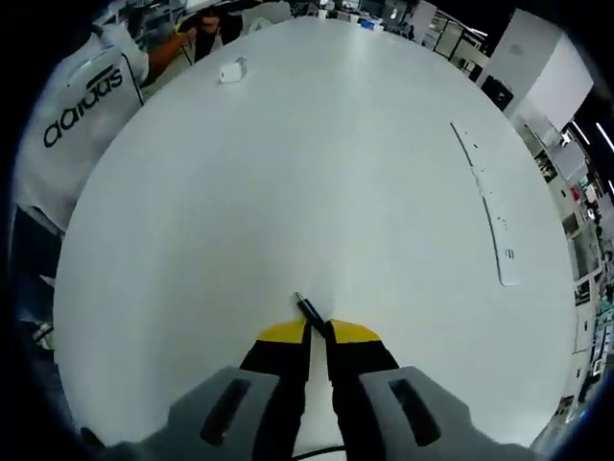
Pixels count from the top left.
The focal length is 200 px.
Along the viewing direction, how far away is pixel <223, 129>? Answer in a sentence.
The depth of pixel <223, 129> is 7.4 inches.
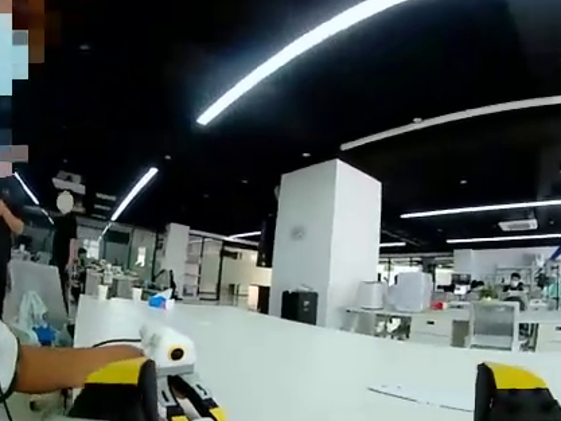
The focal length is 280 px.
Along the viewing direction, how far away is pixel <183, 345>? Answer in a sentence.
The depth of pixel <183, 345> is 14.4 inches.
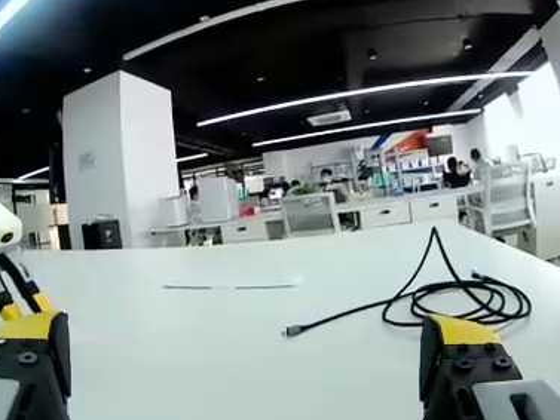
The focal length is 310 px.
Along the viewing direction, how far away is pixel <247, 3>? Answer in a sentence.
The depth of pixel <247, 3> is 103.7 inches.
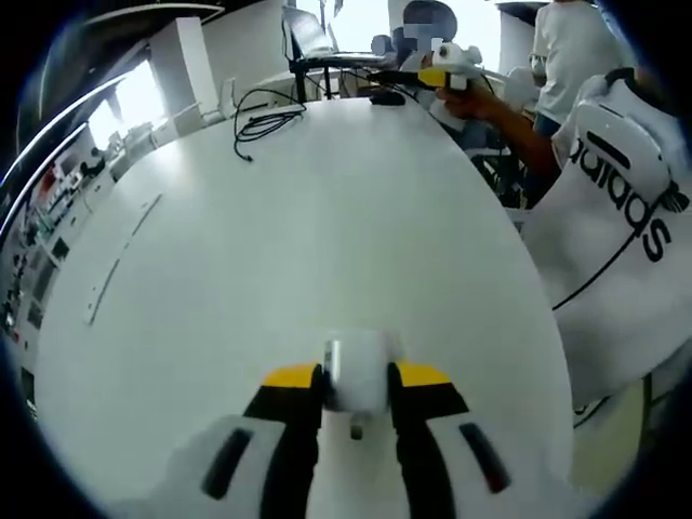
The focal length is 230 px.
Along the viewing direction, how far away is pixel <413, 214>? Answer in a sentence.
The depth of pixel <413, 214> is 9.0 inches.
